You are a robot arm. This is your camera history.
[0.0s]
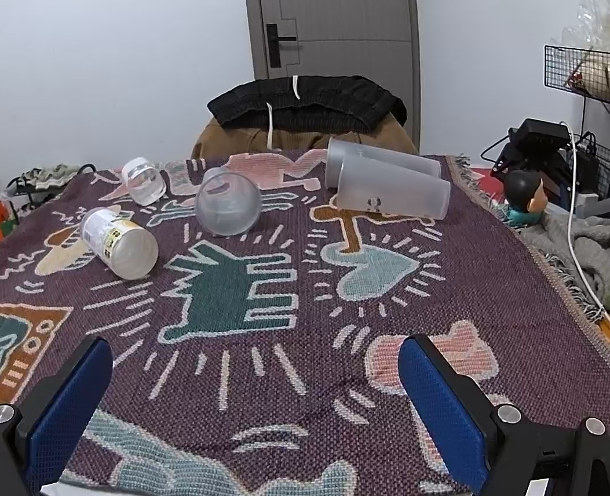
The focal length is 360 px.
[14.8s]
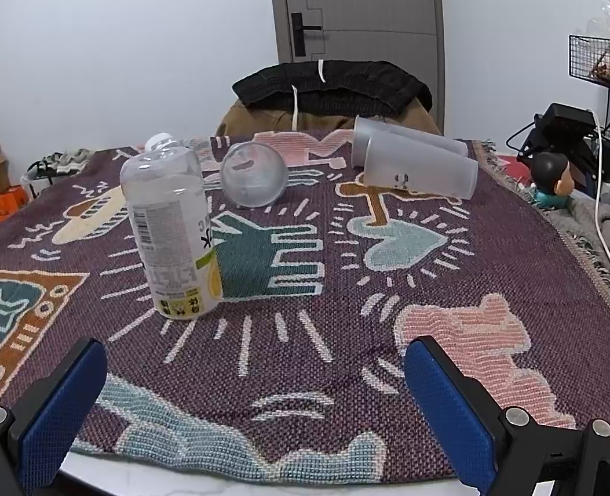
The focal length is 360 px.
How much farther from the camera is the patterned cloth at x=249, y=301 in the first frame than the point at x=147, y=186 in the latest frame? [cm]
11.9 cm

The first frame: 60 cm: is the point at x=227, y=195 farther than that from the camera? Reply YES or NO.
NO

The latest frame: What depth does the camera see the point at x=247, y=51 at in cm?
161.2 cm

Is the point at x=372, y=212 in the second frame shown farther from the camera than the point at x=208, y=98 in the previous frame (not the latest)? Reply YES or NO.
NO

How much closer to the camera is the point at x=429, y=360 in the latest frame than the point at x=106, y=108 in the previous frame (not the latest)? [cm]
156.3 cm

